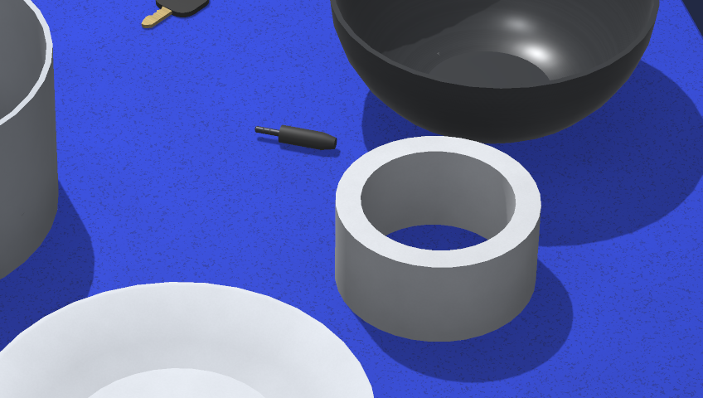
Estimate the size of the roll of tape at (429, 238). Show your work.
Real span ≈ 9.9 cm
Endpoints: (335, 236), (538, 241)
Span in the image = √((538 − 335)² + (241 − 236)²) = 203 px
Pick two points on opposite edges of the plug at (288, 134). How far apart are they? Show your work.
Real span ≈ 4.5 cm
Endpoints: (254, 128), (336, 143)
Span in the image = √((336 − 254)² + (143 − 128)²) = 83 px
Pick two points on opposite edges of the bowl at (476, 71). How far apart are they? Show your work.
Real span ≈ 14.2 cm
Endpoints: (356, 71), (632, 71)
Span in the image = 632 − 356 = 276 px
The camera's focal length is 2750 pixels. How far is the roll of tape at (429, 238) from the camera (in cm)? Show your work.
Depth = focal length × real span ÷ span in the image = 2750 × 9.9 ÷ 203 = 134.1 cm
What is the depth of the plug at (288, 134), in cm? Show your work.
Depth = focal length × real span ÷ span in the image = 2750 × 4.5 ÷ 83 = 149.1 cm
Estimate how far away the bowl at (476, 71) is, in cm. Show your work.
Depth = focal length × real span ÷ span in the image = 2750 × 14.2 ÷ 276 = 141.5 cm
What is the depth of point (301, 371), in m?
1.304
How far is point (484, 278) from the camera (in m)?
1.319
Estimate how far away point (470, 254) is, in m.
1.316
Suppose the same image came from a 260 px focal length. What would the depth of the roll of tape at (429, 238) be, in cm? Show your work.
Depth = focal length × real span ÷ span in the image = 260 × 9.9 ÷ 203 = 12.7 cm
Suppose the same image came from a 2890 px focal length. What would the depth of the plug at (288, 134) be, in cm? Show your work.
Depth = focal length × real span ÷ span in the image = 2890 × 4.5 ÷ 83 = 156.7 cm
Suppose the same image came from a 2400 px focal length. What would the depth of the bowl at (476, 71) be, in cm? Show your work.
Depth = focal length × real span ÷ span in the image = 2400 × 14.2 ÷ 276 = 123.5 cm
